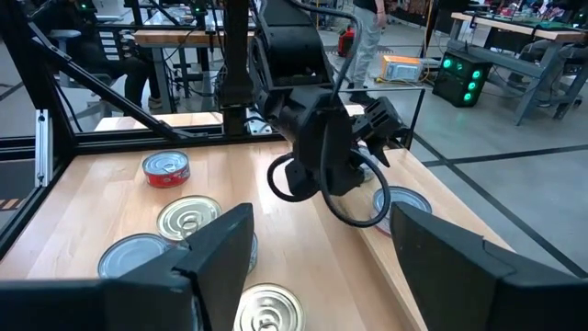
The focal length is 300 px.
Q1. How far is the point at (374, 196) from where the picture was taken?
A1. 45.6 cm from the camera.

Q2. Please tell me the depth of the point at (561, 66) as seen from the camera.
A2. Its depth is about 262.6 cm.

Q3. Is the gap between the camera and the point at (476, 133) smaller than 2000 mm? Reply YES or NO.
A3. NO

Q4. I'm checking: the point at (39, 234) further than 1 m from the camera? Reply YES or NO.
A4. NO

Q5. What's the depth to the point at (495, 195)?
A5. About 191.0 cm.

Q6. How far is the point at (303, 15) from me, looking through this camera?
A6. Roughly 34.9 cm from the viewpoint.

